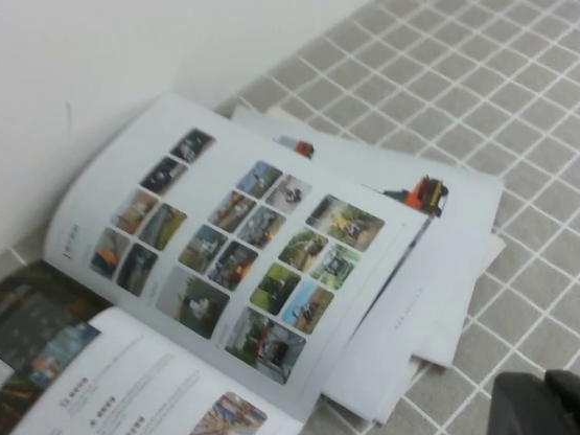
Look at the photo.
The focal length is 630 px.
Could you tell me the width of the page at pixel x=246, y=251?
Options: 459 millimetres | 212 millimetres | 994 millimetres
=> 212 millimetres
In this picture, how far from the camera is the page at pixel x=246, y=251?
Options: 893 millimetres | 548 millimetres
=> 548 millimetres
